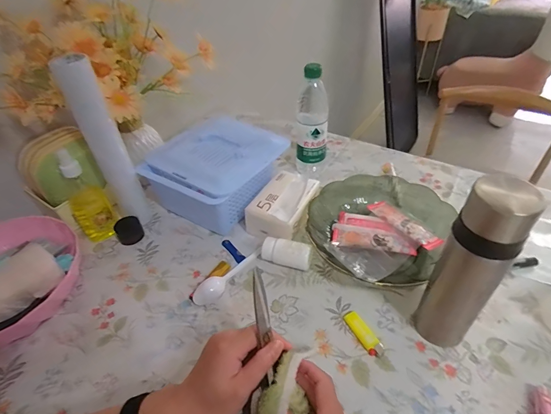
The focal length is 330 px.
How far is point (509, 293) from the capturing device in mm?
498

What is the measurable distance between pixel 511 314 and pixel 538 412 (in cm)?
13.1

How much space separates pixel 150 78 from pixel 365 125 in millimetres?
1904

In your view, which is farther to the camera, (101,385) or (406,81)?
(406,81)

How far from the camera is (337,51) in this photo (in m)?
1.57

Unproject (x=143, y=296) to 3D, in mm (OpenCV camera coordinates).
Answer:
(-208, 141, 525)

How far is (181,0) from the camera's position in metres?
0.54

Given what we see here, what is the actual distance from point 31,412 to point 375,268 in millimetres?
495

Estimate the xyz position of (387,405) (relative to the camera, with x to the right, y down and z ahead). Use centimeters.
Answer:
(13.2, 23.4, 39.3)

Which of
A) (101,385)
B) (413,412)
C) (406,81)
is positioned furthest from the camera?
(406,81)

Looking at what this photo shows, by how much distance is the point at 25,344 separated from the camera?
473mm

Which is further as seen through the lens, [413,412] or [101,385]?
[101,385]

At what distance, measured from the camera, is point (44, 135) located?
24.42 inches

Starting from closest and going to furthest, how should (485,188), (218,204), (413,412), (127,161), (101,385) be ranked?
(485,188) → (413,412) → (101,385) → (218,204) → (127,161)

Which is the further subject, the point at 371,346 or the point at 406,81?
the point at 406,81

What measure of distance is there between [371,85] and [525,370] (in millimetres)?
1773

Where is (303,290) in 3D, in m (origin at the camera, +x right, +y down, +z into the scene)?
(0.043, 0.129, 0.514)

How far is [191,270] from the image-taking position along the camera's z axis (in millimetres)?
556

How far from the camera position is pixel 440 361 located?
426 mm

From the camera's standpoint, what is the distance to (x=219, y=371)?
320mm

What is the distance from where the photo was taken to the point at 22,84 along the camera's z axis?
52.8 cm

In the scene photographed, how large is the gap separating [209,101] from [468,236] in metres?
0.95

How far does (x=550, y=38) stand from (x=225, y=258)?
2.36 metres
